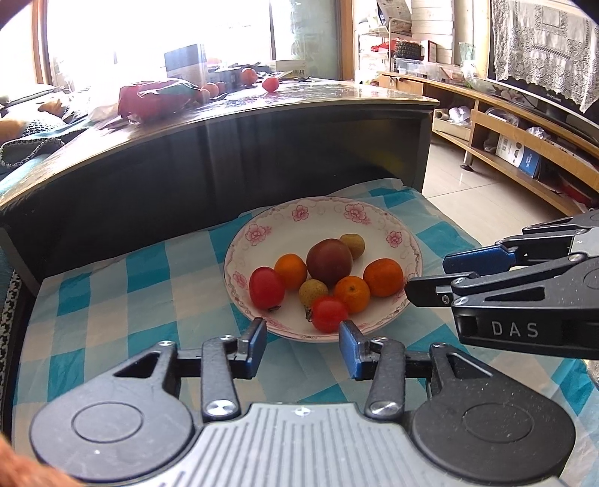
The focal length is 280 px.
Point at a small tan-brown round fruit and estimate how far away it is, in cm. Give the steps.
Location: (358, 242)
Edge pixels: (347, 234), (361, 254)
Apparent size = sqrt((361 - 347)^2 + (254 - 234)^2) = 24 px
Physical size ≈ 2.4 cm
Depth = focal length * physical size / apparent size = 280 * 2.4 / 24 = 28.0 cm
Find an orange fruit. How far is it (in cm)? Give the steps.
Location: (352, 290)
Edge pixels: (341, 279), (366, 307)
Apparent size = sqrt((366 - 341)^2 + (307 - 279)^2) = 38 px
Physical size ≈ 3.0 cm
Depth = focal length * physical size / apparent size = 280 * 3.0 / 38 = 22.1 cm
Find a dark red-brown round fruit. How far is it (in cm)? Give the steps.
Location: (329, 261)
Edge pixels: (310, 275), (348, 247)
Apparent size = sqrt((348 - 310)^2 + (275 - 247)^2) = 47 px
Physical size ≈ 4.0 cm
Depth = focal length * physical size / apparent size = 280 * 4.0 / 47 = 23.8 cm
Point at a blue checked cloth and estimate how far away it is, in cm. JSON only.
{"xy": [98, 313], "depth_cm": 23.5}
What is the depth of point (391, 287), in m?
0.220
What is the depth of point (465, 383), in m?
0.063
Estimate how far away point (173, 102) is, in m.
0.273
